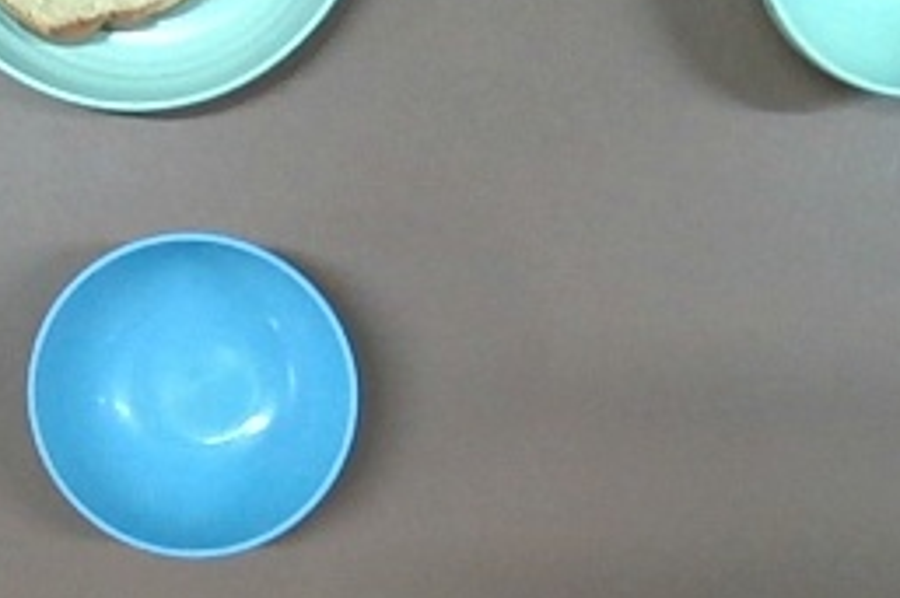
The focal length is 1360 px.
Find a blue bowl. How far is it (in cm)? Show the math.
Location: (187, 365)
Opposite edges: (29, 395), (355, 395)
Size in pixels = 355 − 29 = 326 px
Physical size ≈ 13.6 cm
Depth = focal length × physical size ÷ size in pixels = 1360 × 13.6 ÷ 326 = 56.7 cm
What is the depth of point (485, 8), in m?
0.578
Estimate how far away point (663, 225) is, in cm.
59.4
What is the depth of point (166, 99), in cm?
56.3
